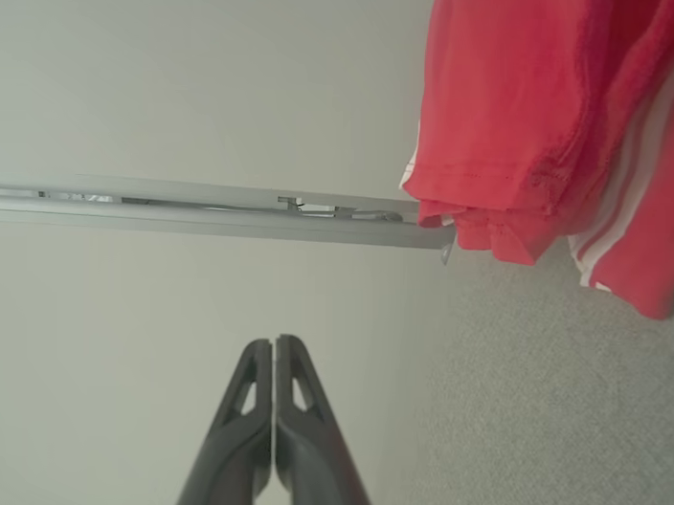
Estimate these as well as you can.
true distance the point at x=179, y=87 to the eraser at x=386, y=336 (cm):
eraser not found
farthest of the point at x=19, y=72 and the point at x=618, y=194:
point at x=19, y=72
the point at x=640, y=76 depth (cm):
19.0
the garment at x=568, y=72 to the point at x=443, y=327 straight line (cm):
23.0
